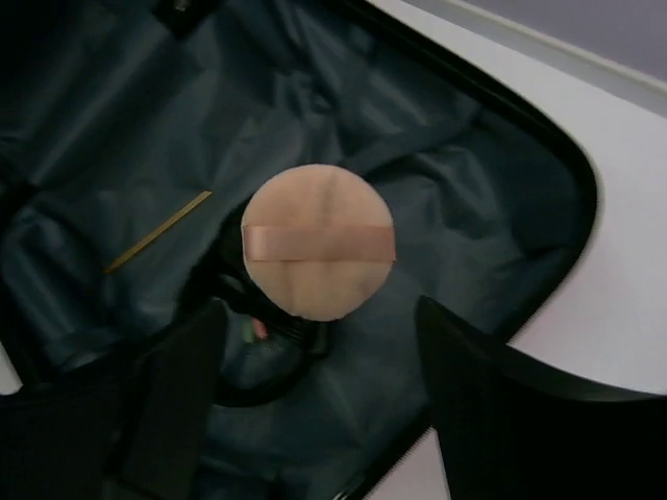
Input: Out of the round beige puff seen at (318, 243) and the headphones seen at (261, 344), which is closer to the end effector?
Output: round beige puff
